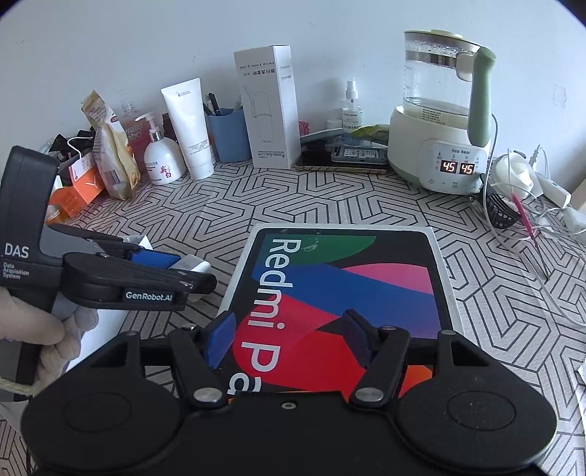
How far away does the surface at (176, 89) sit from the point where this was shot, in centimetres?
35.6 centimetres.
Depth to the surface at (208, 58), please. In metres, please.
0.416 metres.
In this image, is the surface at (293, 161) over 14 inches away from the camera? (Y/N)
Y.
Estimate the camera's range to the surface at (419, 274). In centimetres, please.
19.3 centimetres.
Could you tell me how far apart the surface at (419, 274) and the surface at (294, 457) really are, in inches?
7.3 inches.
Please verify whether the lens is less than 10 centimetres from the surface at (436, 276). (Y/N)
N.
